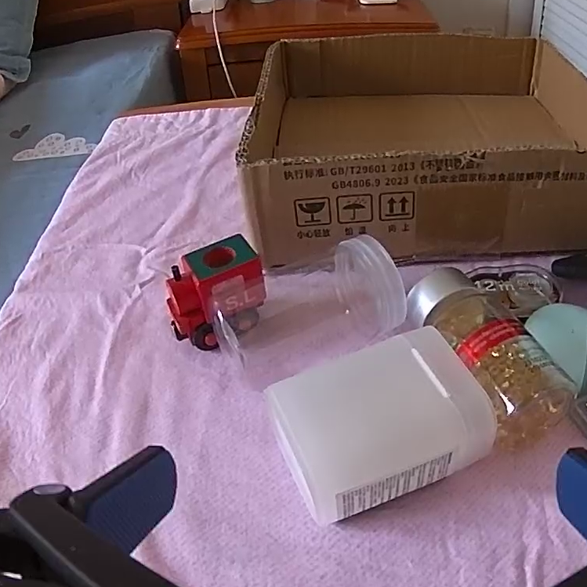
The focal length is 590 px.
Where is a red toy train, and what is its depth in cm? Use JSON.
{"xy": [219, 277], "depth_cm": 28.2}
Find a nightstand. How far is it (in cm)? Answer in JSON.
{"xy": [249, 26], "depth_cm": 93.6}
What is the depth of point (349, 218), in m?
0.329
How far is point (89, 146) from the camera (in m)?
0.677
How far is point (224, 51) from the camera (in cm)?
92.8
